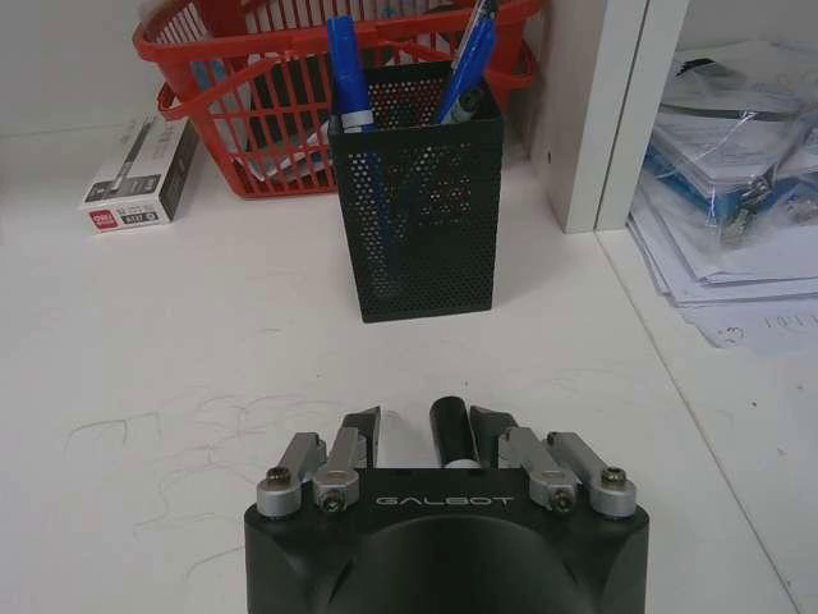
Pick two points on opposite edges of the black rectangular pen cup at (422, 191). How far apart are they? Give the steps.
Actual size ≈ 12.8 cm
Edge pixels: (408, 66), (437, 315)
Size in the image = sqrt((437 - 408)^2 + (315 - 66)^2) = 251 px
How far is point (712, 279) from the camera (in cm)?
26.3
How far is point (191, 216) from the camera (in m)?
0.364
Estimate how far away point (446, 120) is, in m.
0.204
